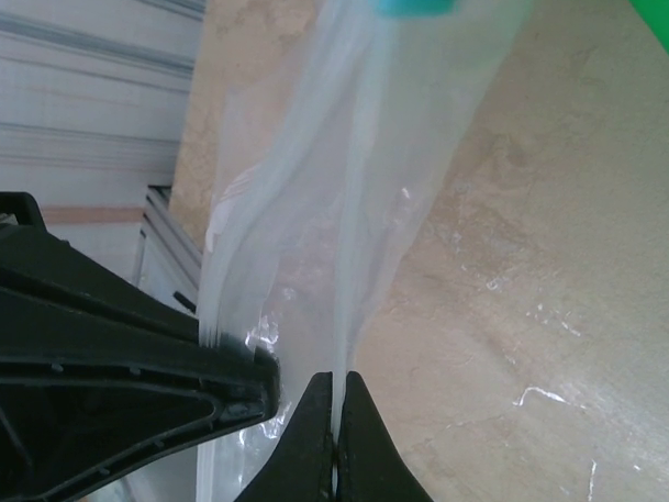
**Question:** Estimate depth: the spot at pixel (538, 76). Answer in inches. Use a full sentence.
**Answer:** From the viewpoint of this photo, the spot at pixel (538, 76) is 9.2 in away.

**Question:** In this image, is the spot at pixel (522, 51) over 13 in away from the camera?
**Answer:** no

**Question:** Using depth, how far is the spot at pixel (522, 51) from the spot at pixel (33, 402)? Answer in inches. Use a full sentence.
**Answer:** The spot at pixel (522, 51) and the spot at pixel (33, 402) sit about 10.6 in from each other.

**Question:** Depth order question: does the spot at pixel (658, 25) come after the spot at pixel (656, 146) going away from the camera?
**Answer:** no

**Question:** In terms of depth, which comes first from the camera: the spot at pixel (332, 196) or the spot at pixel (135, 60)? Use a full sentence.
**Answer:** From the camera's viewpoint, the closer of the spot at pixel (332, 196) and the spot at pixel (135, 60) is the spot at pixel (332, 196).

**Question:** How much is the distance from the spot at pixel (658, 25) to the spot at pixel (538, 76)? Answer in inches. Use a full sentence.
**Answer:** Between the spot at pixel (658, 25) and the spot at pixel (538, 76), the distance is 4.7 in.

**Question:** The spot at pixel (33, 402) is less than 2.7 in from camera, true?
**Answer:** no

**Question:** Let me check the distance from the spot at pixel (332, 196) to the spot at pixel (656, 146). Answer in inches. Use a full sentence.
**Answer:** The spot at pixel (332, 196) and the spot at pixel (656, 146) are 7.8 in apart.

